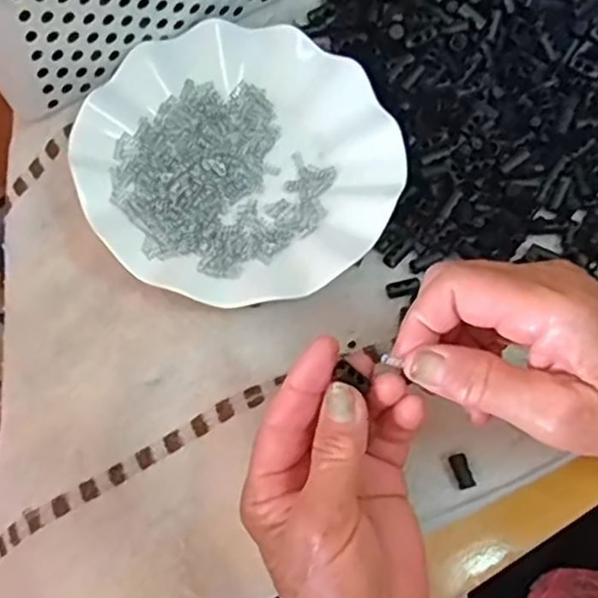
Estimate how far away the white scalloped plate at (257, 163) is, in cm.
40.1
